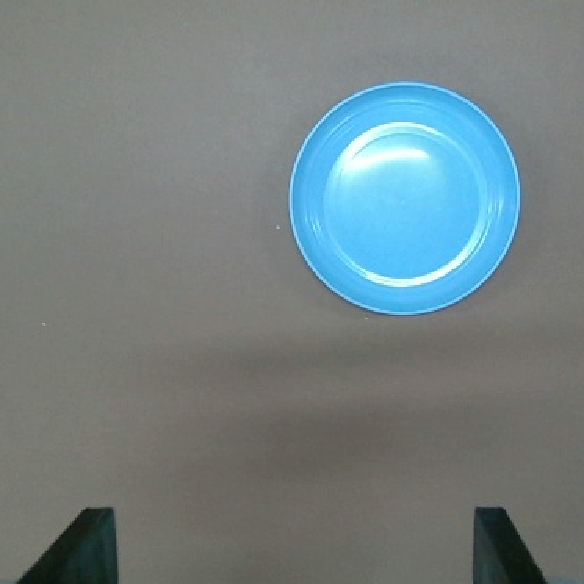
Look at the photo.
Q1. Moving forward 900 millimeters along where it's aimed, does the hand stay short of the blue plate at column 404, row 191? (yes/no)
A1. No.

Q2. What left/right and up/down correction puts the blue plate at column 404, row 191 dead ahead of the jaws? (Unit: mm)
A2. 71 right, 117 up

